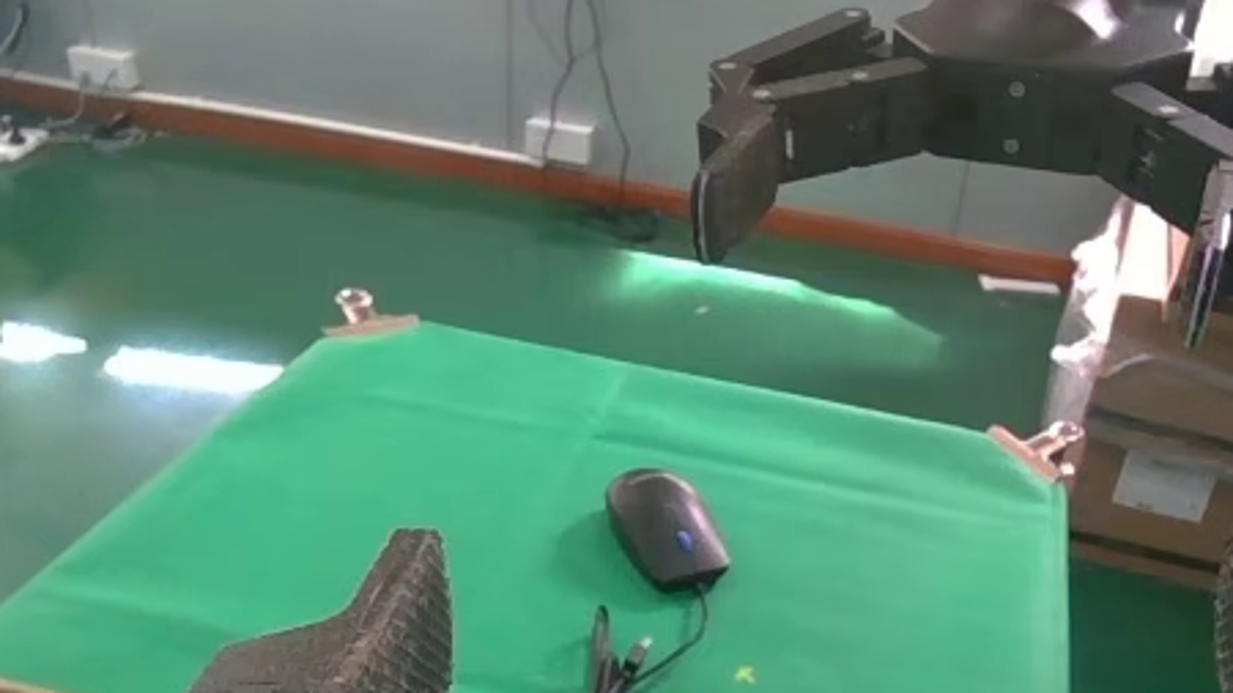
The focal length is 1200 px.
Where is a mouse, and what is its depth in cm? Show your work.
Location: (667, 527)
Endpoints: (624, 549), (708, 507)
Size in the image = sqrt((708 - 624)^2 + (549 - 507)^2) = 94 px
Physical size ≈ 6.0 cm
Distance from the camera = focal length * physical size / size in the image = 1200 * 6.0 / 94 = 76.6 cm
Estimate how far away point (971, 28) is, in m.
0.321
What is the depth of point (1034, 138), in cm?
32.4
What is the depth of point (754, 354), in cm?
248.3
